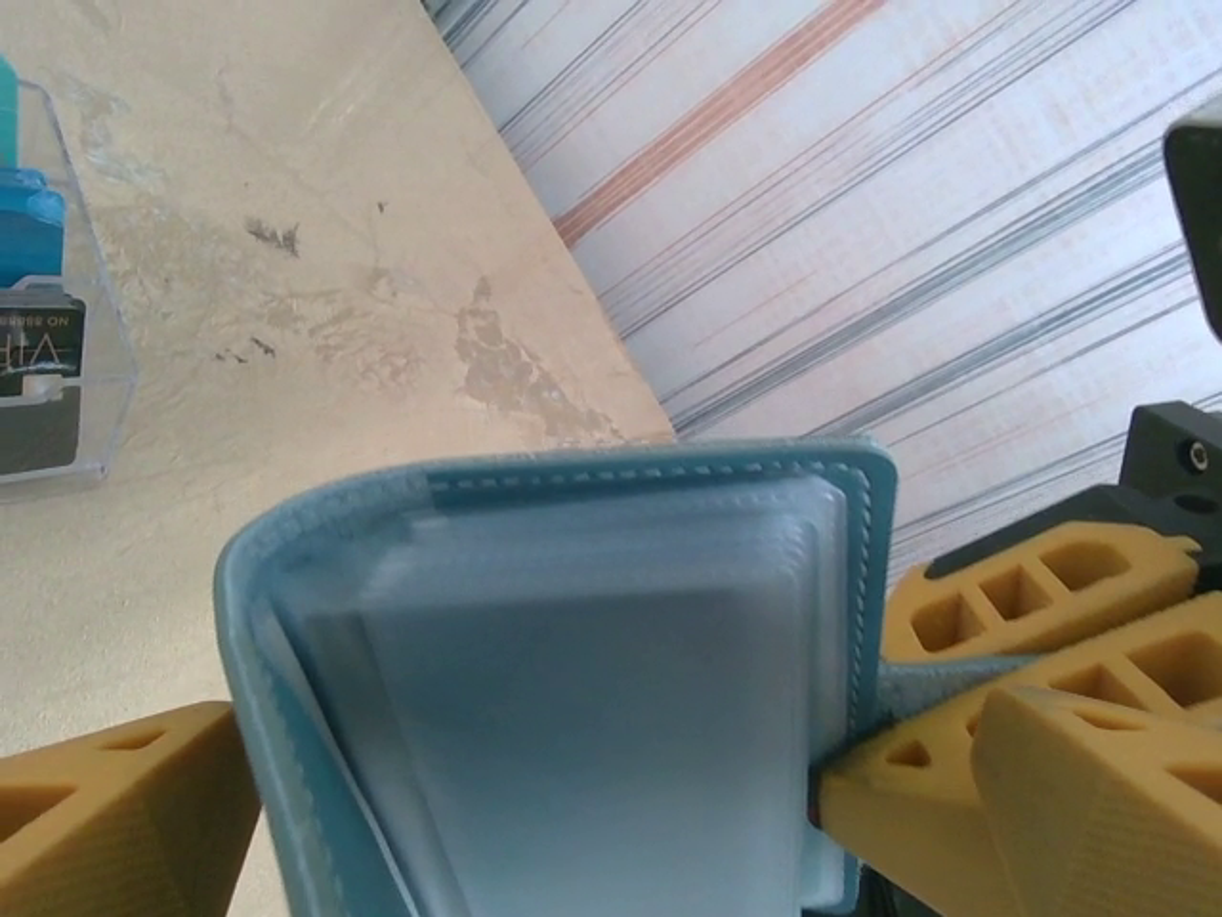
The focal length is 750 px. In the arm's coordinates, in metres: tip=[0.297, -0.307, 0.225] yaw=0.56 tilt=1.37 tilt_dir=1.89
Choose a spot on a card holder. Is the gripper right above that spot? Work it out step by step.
Card holder: at (579, 688)
Where the gripper would land: (609, 725)
Error right in the image ≈ -0.009 m
Error up in the image ≈ 0.000 m
Image right, in the arm's axes = (cos(yaw), sin(yaw)) = (cos(0.56), sin(0.56)) = (0.847, 0.531)
Image up, in the arm's axes = (-sin(yaw), cos(yaw)) = (-0.531, 0.847)
Move = error right * image right + error up * image up = -0.009 * (0.847, 0.531) + 0.000 * (-0.531, 0.847) = (-0.008, -0.005) m
New position = tip + move = (0.297, -0.307) + (-0.008, -0.005) = (0.289, -0.312) m
Length of the move = sqrt((-0.008)^2 + (-0.005)^2) = 0.009 m
Lined up (within 0.02 m)? 0.009 < 0.02, so yes
